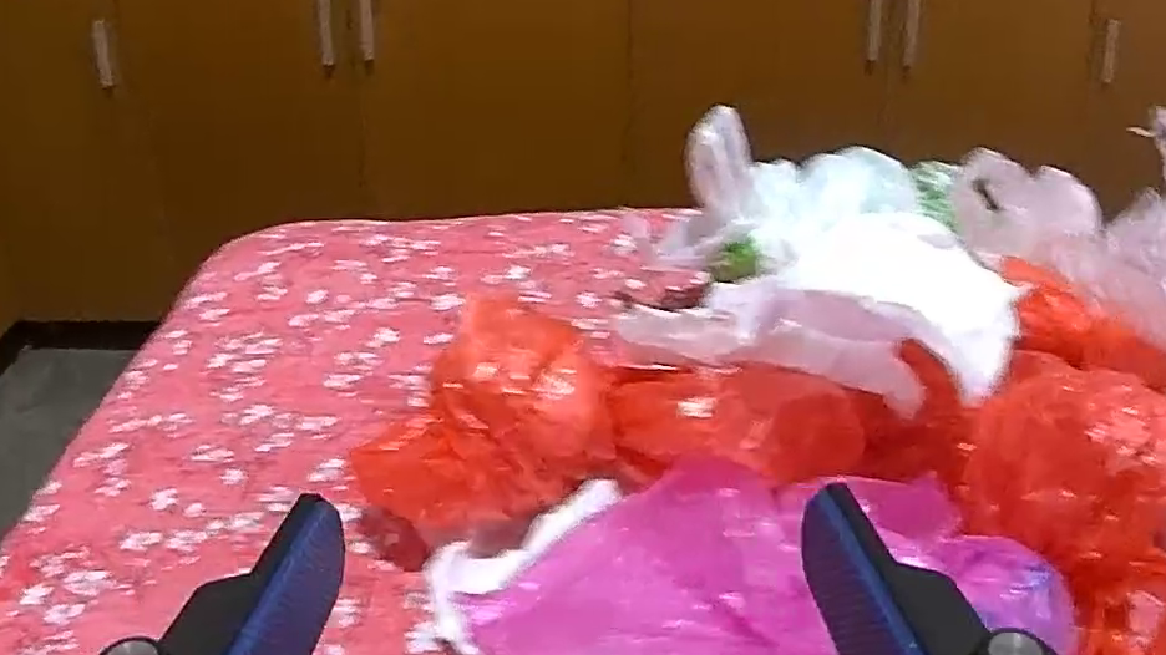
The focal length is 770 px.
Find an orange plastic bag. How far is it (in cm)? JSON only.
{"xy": [518, 422], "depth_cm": 20.0}
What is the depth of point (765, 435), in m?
0.175
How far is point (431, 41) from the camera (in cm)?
98.1
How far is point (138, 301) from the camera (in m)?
1.161
